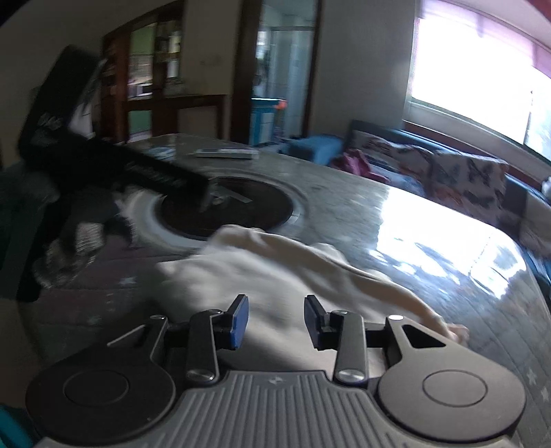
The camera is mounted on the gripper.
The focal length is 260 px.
Is pixel 466,81 more in the foreground than the cream garment at pixel 275,261? (Y/N)
N
How far off is pixel 417,401 from pixel 123,219 (centimeters)?
21.2 centimetres
How far does pixel 198,154 lie from the point of view of this shot (centimeters)?
62.7 centimetres
Can you tell how far pixel 412,170 is from the camera (centimeters)?
157.8 centimetres
What's the camera's distance to pixel 417,401 (centimeters)?
4.2 centimetres
Need depth of pixel 316,238 from the camera. Report lengths in centimeters.
35.0 centimetres
What depth would a depth sensor at the camera report for pixel 123,219 (centimeters)?
17.9 centimetres
